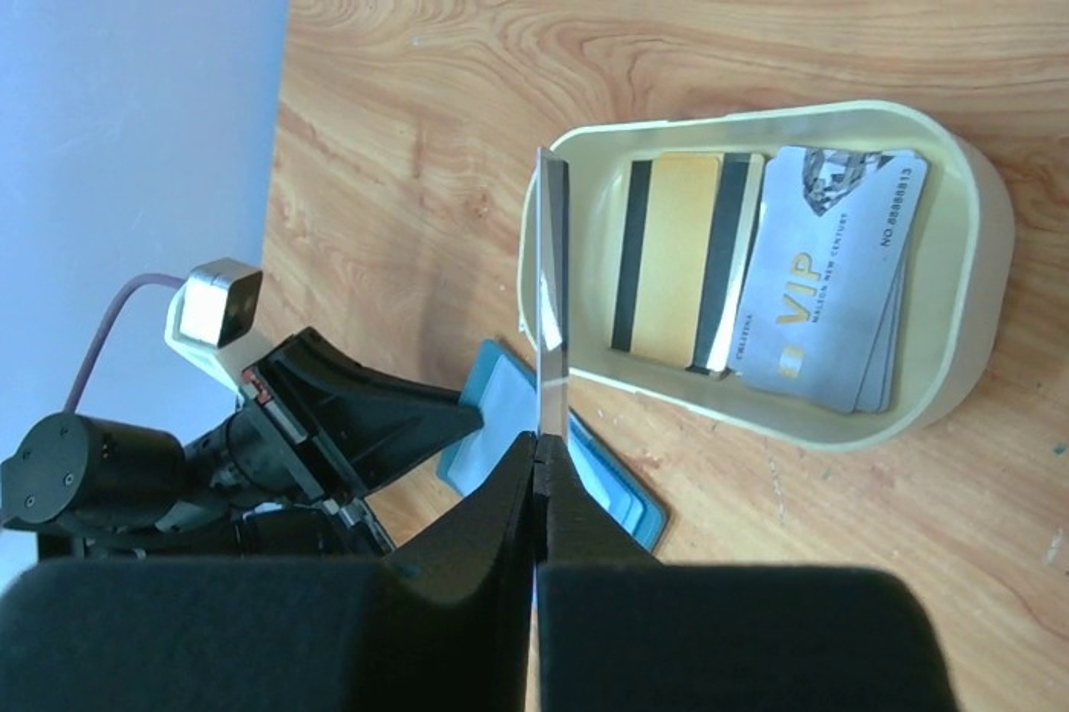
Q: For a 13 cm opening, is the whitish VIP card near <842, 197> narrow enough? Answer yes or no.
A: Yes.
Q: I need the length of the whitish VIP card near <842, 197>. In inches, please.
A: 3.4
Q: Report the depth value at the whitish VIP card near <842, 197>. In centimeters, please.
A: 22.2
